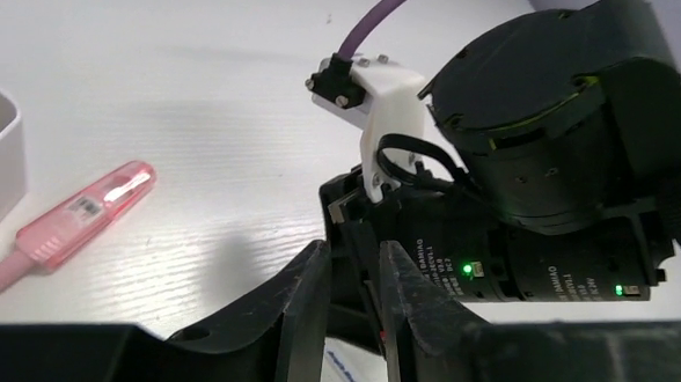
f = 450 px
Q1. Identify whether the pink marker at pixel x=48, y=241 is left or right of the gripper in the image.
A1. left

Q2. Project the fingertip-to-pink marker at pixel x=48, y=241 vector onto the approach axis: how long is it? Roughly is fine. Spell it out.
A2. five centimetres

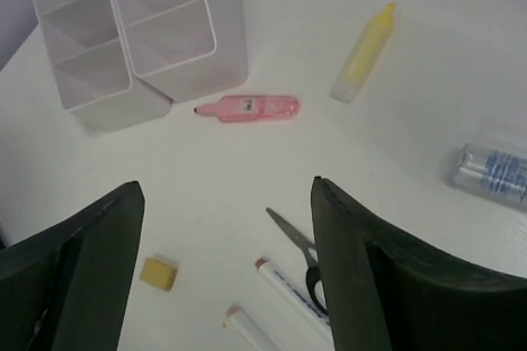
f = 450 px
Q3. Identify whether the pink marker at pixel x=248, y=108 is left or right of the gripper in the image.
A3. right

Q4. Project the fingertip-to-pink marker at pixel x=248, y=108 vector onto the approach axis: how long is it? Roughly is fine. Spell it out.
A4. twenty-two centimetres

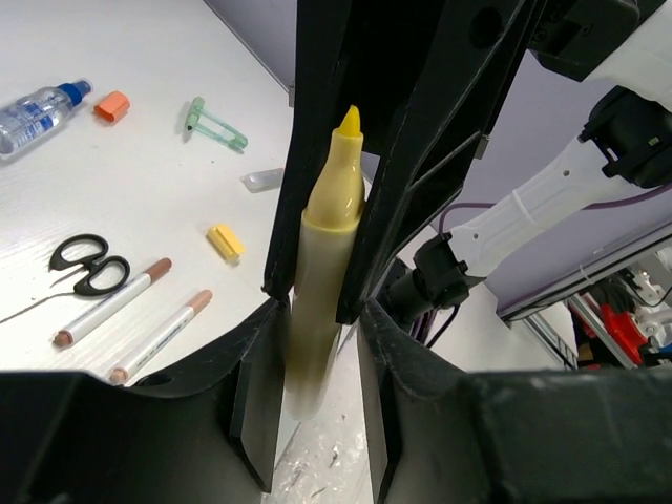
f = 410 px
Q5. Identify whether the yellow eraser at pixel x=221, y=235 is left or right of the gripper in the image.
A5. left

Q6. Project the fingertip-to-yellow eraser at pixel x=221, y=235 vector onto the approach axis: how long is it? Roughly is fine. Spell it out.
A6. twenty-three centimetres

